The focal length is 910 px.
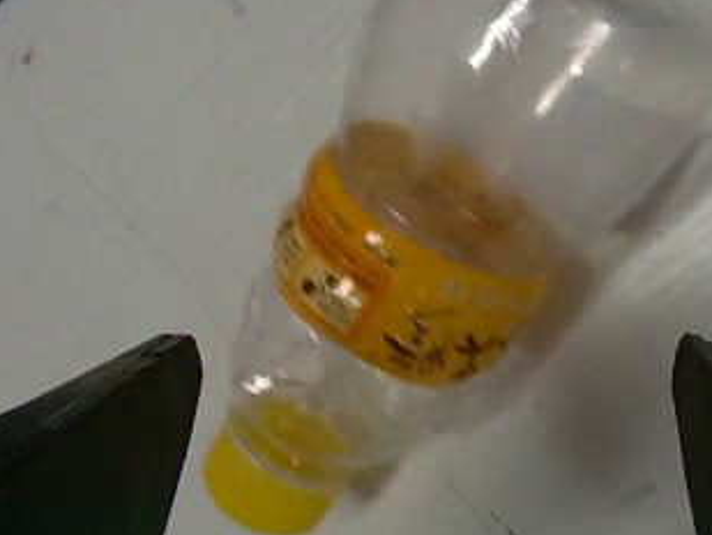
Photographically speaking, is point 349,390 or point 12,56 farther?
point 12,56

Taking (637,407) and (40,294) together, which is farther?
(40,294)

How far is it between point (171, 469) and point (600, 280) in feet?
0.34

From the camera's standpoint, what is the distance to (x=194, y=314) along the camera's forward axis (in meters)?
0.26

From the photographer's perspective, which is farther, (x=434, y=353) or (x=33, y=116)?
(x=33, y=116)

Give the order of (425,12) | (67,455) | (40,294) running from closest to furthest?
(67,455) → (425,12) → (40,294)

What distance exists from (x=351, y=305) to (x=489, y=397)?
0.06 metres

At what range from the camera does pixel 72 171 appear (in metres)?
0.28

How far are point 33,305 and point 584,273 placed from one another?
176 mm

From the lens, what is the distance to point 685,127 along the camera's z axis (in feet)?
0.56

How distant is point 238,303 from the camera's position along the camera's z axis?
0.25m

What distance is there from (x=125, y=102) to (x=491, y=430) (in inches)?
5.68

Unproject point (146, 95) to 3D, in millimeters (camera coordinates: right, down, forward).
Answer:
(-60, -49, 269)

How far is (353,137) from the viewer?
17.6 centimetres

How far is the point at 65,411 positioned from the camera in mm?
114

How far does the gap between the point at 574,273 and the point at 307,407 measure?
2.63 inches

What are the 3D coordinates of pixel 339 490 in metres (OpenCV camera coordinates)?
(-0.003, 0.053, 0.217)

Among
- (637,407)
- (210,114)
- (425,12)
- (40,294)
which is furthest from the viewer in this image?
(40,294)

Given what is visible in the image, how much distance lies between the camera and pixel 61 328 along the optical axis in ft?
0.94

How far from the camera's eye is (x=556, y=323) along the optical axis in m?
0.20

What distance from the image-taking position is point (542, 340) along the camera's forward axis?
0.679 feet

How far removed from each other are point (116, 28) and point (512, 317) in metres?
0.16

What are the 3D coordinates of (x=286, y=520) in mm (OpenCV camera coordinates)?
(-15, 58, 211)
